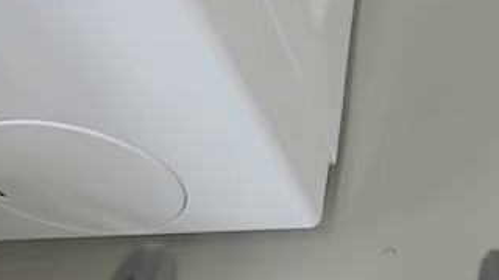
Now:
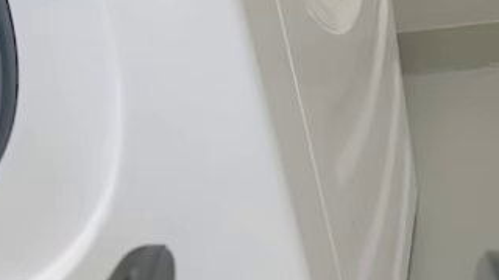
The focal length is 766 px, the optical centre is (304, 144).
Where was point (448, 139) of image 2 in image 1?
out of view
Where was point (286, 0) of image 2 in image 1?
out of view
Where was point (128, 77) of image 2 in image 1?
out of view
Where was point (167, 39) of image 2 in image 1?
out of view
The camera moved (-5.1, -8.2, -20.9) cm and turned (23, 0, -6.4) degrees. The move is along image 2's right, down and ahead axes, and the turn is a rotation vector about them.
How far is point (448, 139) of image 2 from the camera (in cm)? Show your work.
Same point in image 1: out of view, so can't triangulate
Depth ≈ 94.6 cm
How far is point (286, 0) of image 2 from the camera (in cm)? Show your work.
Same point in image 1: out of view, so can't triangulate
Depth ≈ 38.8 cm
